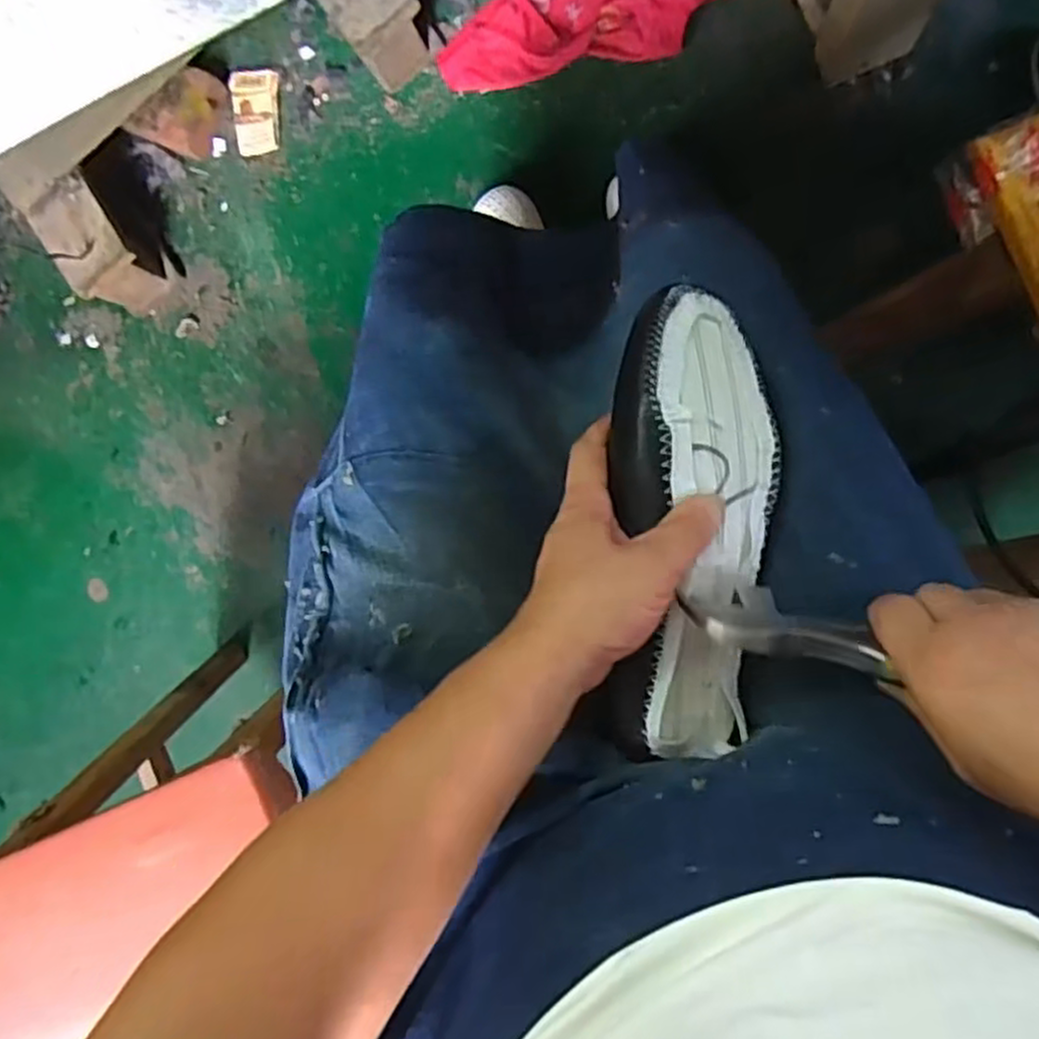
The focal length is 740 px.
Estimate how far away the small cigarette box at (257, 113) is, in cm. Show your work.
Edge pixels: (251, 70), (263, 156)
Real size: about 12.1 cm
Size in the image = sqrt((263 - 251)^2 + (156 - 70)^2) = 87 px
Depth = focal length * real size / size in the image = 740 * 12.1 / 87 = 102.9 cm
